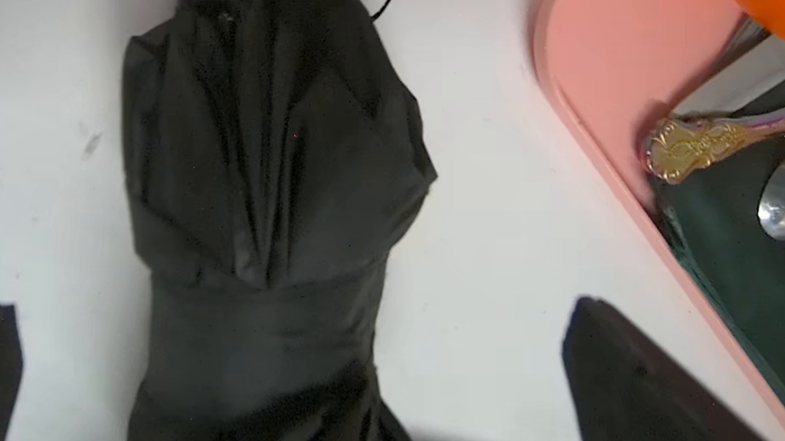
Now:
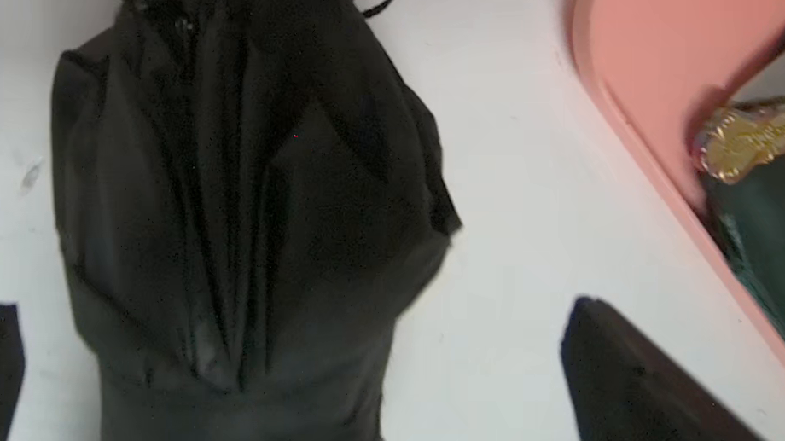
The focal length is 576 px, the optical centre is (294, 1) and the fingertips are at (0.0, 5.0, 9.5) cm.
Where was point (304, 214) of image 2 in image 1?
[318, 152]
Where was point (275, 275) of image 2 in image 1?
[296, 198]
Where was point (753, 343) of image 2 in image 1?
[700, 328]
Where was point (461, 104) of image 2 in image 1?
[441, 104]
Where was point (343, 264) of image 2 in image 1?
[346, 191]
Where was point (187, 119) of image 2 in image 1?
[230, 86]
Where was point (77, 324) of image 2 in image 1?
[136, 247]
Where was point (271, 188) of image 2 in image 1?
[295, 129]
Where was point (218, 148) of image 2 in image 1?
[255, 101]
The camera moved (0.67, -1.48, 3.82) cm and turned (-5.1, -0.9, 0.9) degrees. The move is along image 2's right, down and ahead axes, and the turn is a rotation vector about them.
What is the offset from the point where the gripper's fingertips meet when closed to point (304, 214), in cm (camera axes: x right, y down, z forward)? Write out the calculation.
Same point in image 1: (318, 152)
Lens distortion: small
With the camera's turn undone = (318, 152) rotated by (5.1, 0.9, -0.9) degrees = (328, 98)
Shift in y = 98 - 214 = -116 px
Pixels from centre = 98 - 1 = 97 px
Depth = (focal length * move down - pixels from centre * move ahead) / shift = (576 * (-1.48) - 97 * 3.82) / (-116) = (-852.48 - 370.54) / (-116) = -1223.02 / (-116) = 10.5 cm
Right of the camera ~ 0.2 cm
Down from the camera ~ 3.7 cm
Offset = (right, down, depth) - fingertips = (0.2, 3.7, 10.5) - (0.0, 5.0, 9.5) = (0.2, -1.3, 1.0) cm
Between the fingers? maybe
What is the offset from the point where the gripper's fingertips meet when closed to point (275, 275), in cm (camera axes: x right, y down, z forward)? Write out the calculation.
Same point in image 1: (296, 198)
Lens distortion: small
With the camera's turn undone = (296, 198) rotated by (5.1, 0.9, -0.9) degrees = (308, 142)
Shift in y = 142 - 275 = -133 px
Pixels from centre = 142 - 1 = 141 px
Depth = (focal length * move down - pixels from centre * move ahead) / shift = (576 * (-1.48) - 141 * 3.82) / (-133) = (-852.48 - 538.62) / (-133) = -1391.1 / (-133) = 10.5 cm
Right of the camera ~ -0.4 cm
Down from the camera ~ 4.7 cm
Offset = (right, down, depth) - fingertips = (-0.4, 4.7, 10.5) - (0.0, 5.0, 9.5) = (-0.4, -0.3, 1.0) cm
Between the fingers? maybe
